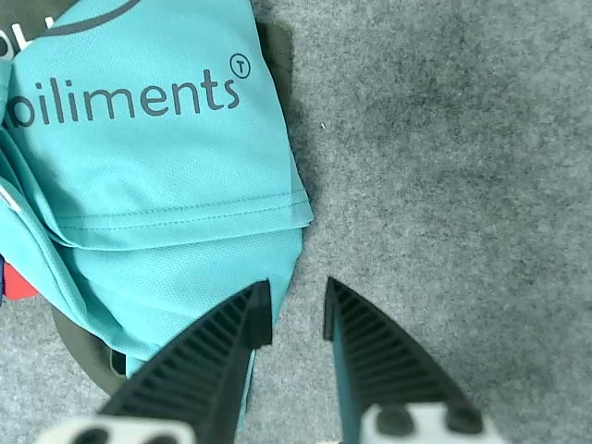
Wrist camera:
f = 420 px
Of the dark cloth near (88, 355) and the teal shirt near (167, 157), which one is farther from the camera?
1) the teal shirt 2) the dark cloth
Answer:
2) the dark cloth
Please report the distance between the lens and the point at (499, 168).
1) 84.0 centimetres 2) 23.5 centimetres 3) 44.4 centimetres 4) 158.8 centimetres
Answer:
2) 23.5 centimetres
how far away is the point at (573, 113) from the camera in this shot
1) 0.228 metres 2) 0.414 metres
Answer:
1) 0.228 metres
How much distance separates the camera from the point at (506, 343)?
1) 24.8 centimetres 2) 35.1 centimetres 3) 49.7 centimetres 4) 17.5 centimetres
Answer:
1) 24.8 centimetres
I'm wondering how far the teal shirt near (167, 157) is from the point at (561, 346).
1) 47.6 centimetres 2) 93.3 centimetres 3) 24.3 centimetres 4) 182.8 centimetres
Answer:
3) 24.3 centimetres
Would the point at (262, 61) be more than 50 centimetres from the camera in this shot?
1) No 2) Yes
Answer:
1) No
